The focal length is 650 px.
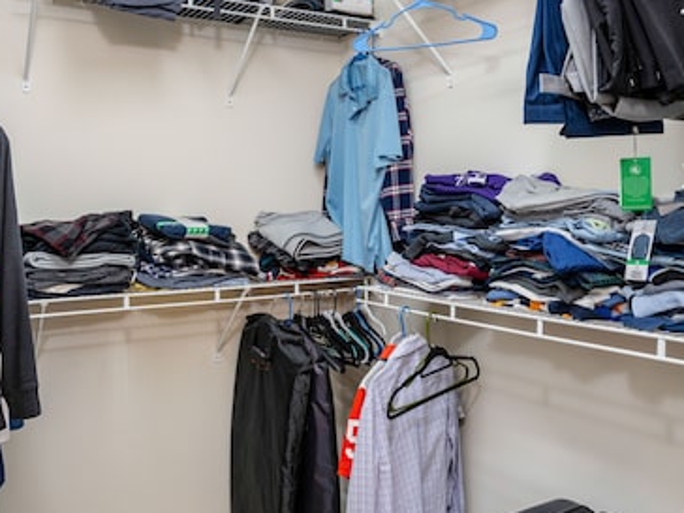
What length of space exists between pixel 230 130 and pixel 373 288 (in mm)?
924

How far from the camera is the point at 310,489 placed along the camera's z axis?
2258mm

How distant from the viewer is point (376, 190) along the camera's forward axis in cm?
239

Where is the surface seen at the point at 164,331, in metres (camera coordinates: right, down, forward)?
(-0.69, 0.29, 2.55)

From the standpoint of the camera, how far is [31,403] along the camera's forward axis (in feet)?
5.99

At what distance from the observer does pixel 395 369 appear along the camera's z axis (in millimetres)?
2088

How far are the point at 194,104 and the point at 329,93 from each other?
56 cm

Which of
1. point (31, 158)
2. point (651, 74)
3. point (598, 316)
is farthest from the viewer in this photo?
point (31, 158)

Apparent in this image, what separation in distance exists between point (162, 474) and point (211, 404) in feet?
1.01

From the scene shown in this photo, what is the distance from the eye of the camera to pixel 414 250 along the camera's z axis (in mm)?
2079

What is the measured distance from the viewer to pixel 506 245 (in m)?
1.78

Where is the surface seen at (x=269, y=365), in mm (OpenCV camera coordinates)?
(-262, 389, 2390)

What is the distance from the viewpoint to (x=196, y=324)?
261 cm

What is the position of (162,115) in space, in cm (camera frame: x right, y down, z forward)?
(-70, -55, 251)

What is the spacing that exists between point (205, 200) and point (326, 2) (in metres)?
0.92

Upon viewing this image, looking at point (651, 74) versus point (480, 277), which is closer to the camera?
point (651, 74)

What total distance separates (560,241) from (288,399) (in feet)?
3.69

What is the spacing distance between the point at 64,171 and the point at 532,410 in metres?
1.80

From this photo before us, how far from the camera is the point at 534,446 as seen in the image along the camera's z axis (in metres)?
2.09

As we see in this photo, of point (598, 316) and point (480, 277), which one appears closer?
point (598, 316)

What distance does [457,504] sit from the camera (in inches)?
89.7

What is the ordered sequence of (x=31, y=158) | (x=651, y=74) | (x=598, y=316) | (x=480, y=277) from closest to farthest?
1. (x=651, y=74)
2. (x=598, y=316)
3. (x=480, y=277)
4. (x=31, y=158)

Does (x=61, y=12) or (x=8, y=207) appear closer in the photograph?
(x=8, y=207)
